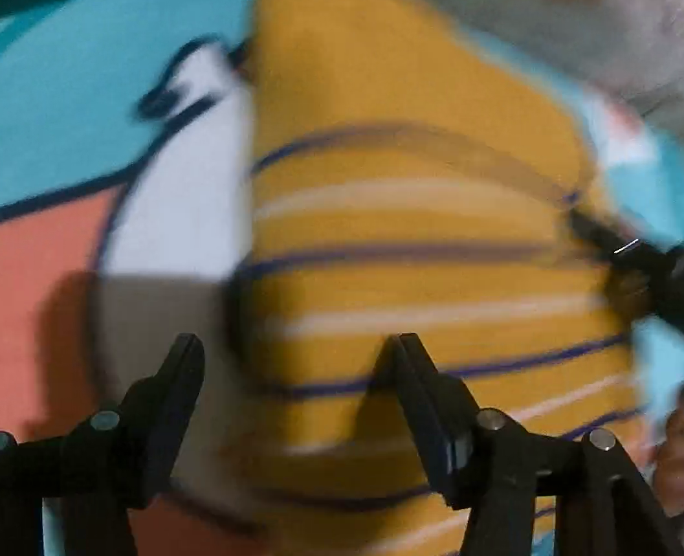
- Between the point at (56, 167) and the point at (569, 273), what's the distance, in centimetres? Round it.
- Estimated: 23 centimetres.
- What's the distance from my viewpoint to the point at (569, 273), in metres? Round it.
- It's about 0.16 metres away.
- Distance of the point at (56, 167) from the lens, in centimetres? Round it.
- It's roughly 13 centimetres from the lens.
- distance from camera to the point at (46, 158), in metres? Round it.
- Approximately 0.13 metres.
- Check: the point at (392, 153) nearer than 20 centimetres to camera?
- Yes
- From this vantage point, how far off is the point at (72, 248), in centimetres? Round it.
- Roughly 13 centimetres from the viewpoint.
